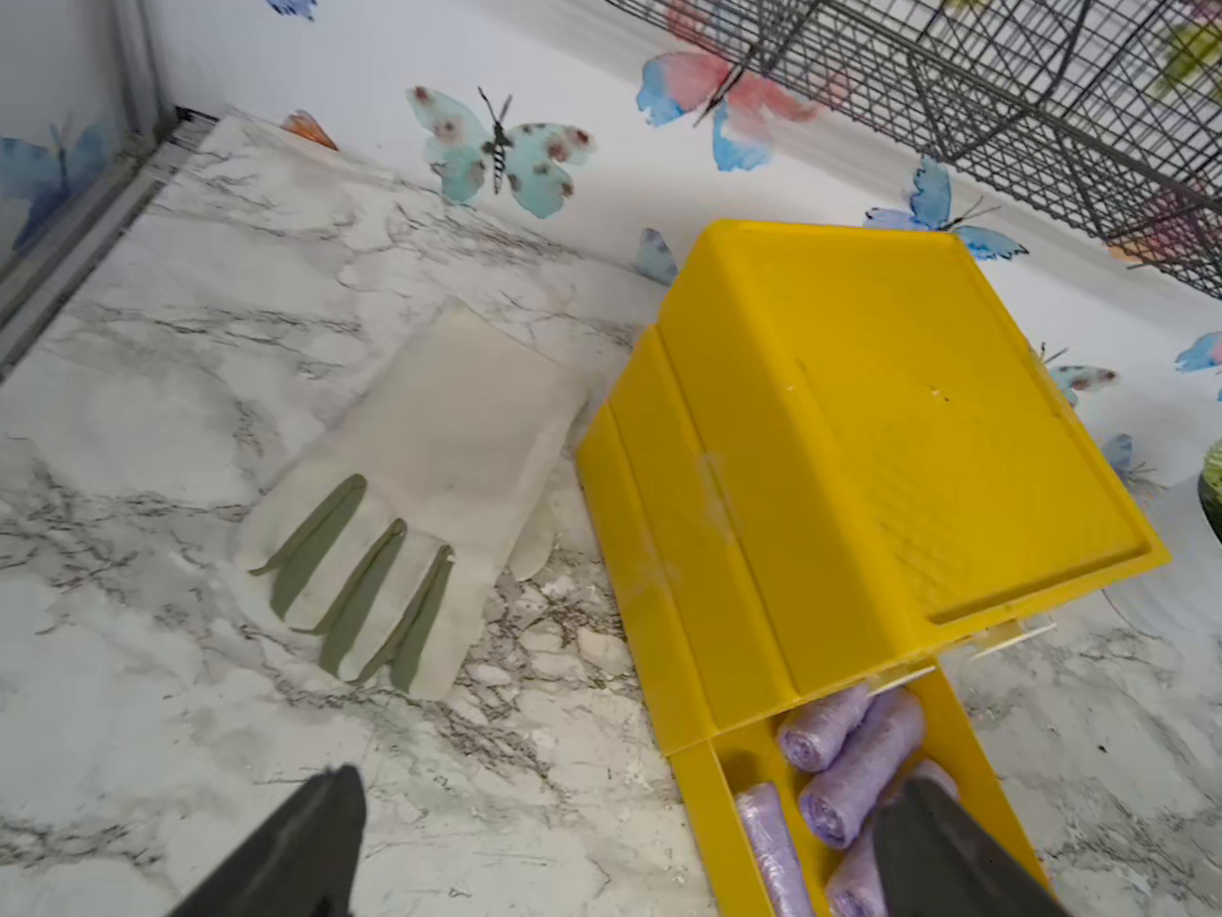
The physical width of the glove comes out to 14.0 centimeters.
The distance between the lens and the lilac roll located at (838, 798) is 39.3 centimeters.
